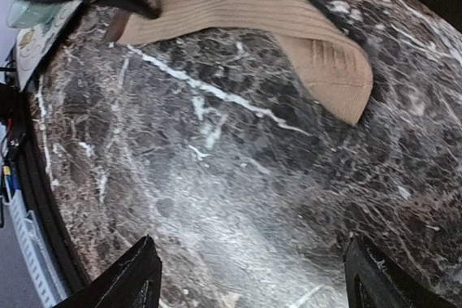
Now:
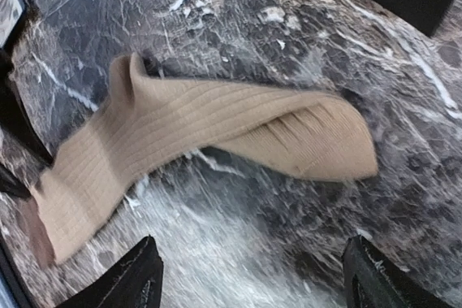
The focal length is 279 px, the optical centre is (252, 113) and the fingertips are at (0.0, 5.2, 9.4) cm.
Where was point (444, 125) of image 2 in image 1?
out of view
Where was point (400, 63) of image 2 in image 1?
[441, 55]
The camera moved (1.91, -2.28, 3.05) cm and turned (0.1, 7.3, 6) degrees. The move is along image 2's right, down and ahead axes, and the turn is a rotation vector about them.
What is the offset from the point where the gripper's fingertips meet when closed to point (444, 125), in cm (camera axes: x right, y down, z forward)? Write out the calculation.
Same point in image 1: out of view, so can't triangulate
Estimated depth: about 12.4 cm
Right of the camera: about 10.2 cm
Down from the camera: about 0.6 cm
Offset = (right, down, depth) - fingertips = (10.2, 0.6, 12.4) - (0.0, 5.2, 9.4) = (10.2, -4.6, 3.0) cm
Between the fingers? no
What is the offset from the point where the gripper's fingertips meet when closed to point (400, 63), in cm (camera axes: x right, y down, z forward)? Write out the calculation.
Same point in image 1: (441, 55)
Lens distortion: too large to triangulate
Estimated depth: about 13.8 cm
Right of the camera: about 8.2 cm
Down from the camera: about -2.8 cm
Offset = (right, down, depth) - fingertips = (8.2, -2.8, 13.8) - (0.0, 5.2, 9.4) = (8.2, -8.0, 4.4) cm
Between the fingers? no
